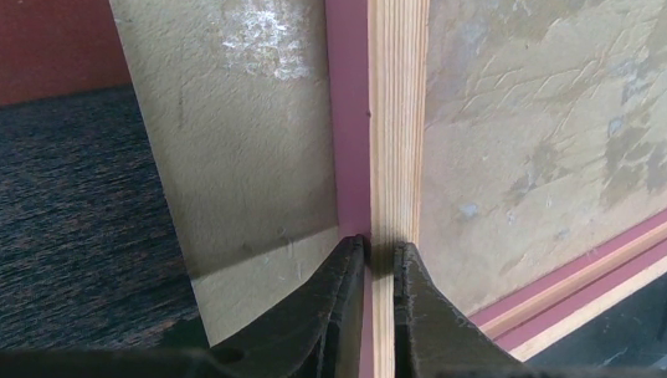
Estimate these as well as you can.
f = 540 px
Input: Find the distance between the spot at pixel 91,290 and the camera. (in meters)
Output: Maybe 0.129 m.
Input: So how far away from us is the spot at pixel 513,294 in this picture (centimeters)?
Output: That's 23.6 cm.
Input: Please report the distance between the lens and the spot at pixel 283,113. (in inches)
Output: That's 5.2 in.
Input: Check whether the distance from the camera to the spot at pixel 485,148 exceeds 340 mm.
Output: no
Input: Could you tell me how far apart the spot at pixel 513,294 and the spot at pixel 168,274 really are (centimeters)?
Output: That's roughly 15.9 cm.
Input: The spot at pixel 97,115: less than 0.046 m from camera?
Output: no
